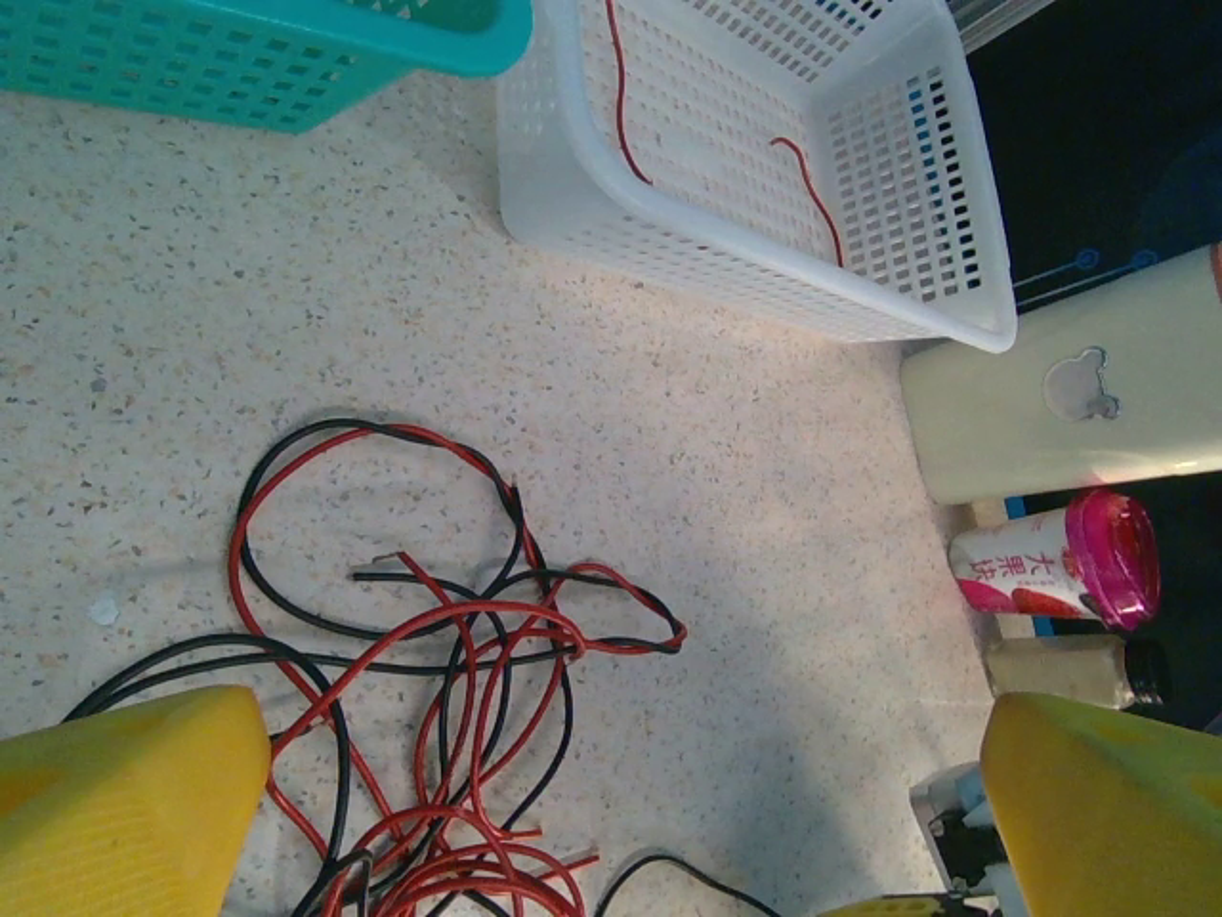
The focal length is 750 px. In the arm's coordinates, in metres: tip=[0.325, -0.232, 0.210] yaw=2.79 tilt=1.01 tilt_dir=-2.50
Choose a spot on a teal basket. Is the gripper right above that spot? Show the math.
Teal basket: at (277, 65)
Spot straight below the gripper: (219, 704)
Error right in the picture ≈ -0.031 m (as if seen from straight overhead; perspective puts the point's pixel right of the landing spot)
Error up in the picture ≈ 0.188 m
Picture right, in the arm's axes = (cos(yaw), sin(yaw)) = (cos(2.79), sin(2.79)) = (-0.939, 0.344)
Picture up, in the arm's axes = (-sin(yaw), cos(yaw)) = (-0.344, -0.939)
Move = error right × picture right + error up × picture up = -0.031 × (-0.939, 0.344) + 0.188 × (-0.344, -0.939) = (-0.036, -0.187) m
Goal = tip + move = (0.325, -0.232) + (-0.036, -0.187) = (0.289, -0.419) m
Length of the move = √((-0.036)² + (-0.187)²) = 0.190 m
Lined up (within 0.02 m)? 0.190 ≥ 0.02, so no
